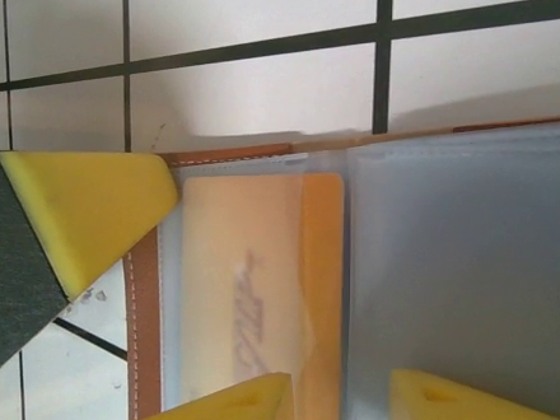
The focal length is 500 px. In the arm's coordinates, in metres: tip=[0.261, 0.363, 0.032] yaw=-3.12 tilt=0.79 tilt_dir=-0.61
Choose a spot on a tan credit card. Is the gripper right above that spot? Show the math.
Tan credit card: pixel (261, 260)
Where the gripper would land: (388, 373)
Offset right in the image ~ -0.032 m
Offset up in the image ~ 0.023 m
Image right, in the arm's axes = (cos(yaw), sin(yaw)) = (cos(-3.12), sin(-3.12)) = (-1.000, -0.022)
Image up, in the arm's axes = (-sin(yaw), cos(yaw)) = (0.022, -1.000)
Move = offset right * image right + offset up * image up = -0.032 * (-1.000, -0.022) + 0.023 * (0.022, -1.000) = (0.033, -0.022) m
New position = tip + move = (0.261, 0.363) + (0.033, -0.022) = (0.294, 0.341) m
Length of the move = sqrt(0.033**2 + (-0.022)**2) = 0.040 m
Lined up (within 0.02 m)? 0.040 >= 0.02, so no
